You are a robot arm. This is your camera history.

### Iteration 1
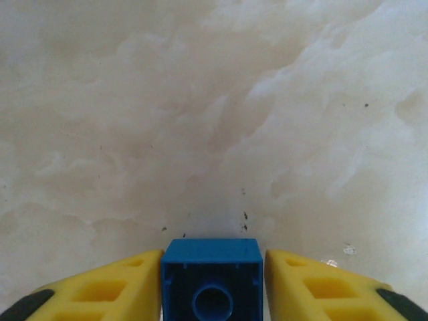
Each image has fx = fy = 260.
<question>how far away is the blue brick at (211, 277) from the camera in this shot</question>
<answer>8.3 cm</answer>
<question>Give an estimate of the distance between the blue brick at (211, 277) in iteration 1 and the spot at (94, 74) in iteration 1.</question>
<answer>8.6 cm</answer>

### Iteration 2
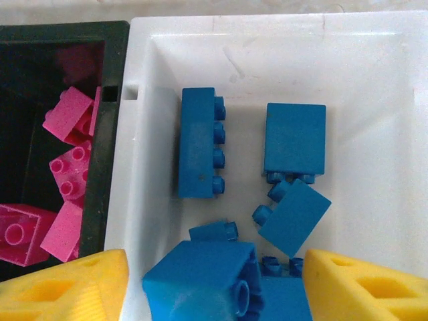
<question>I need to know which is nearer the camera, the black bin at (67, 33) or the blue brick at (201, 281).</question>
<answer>The blue brick</answer>
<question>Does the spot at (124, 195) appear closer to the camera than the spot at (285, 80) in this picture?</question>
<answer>Yes</answer>
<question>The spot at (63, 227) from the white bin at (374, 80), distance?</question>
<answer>17.8 cm</answer>
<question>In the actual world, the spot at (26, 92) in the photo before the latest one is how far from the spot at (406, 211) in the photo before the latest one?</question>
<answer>15.4 cm</answer>
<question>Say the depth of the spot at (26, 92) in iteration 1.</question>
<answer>10.3 cm</answer>

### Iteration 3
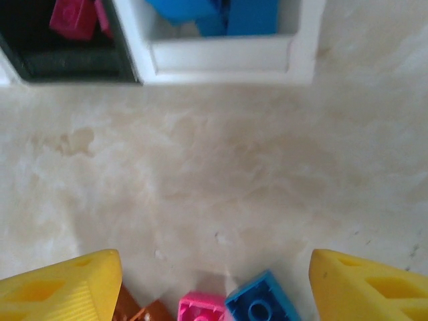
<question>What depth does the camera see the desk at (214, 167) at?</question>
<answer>20.0 cm</answer>
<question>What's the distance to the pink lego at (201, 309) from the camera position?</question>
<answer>16.9 cm</answer>

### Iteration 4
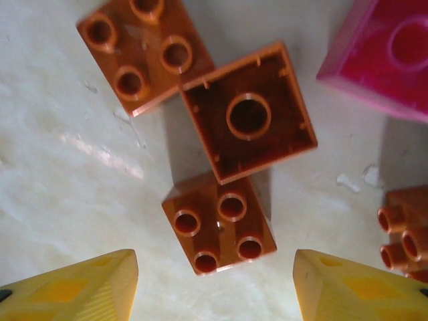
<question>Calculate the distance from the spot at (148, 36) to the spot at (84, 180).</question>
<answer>6.7 cm</answer>
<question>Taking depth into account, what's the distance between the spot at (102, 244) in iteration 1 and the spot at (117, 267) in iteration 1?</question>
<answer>3.5 cm</answer>
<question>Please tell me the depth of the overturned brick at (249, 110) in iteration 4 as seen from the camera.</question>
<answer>8.4 cm</answer>
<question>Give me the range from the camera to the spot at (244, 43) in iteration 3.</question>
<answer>15.9 cm</answer>
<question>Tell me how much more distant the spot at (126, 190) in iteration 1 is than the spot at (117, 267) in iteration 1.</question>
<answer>2.8 cm</answer>
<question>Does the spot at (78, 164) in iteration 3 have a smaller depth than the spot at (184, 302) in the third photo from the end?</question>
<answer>No</answer>
